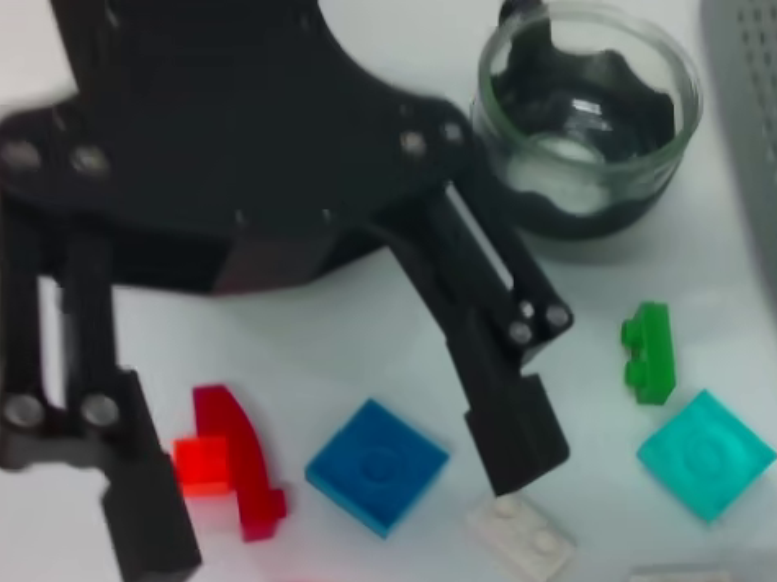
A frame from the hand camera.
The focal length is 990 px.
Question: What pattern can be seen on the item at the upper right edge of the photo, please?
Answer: Rows of small holes or slots

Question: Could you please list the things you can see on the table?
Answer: There is a clear glass container, some red pieces, and blue, green, turquoise and white toy bricks, with part of a grey object at the edge.

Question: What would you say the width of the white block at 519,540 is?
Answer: ~2 centimetres

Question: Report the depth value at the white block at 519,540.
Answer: ~30 centimetres

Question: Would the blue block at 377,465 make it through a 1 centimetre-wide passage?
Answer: no

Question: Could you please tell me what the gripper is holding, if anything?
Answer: Nothing, its fingers are open

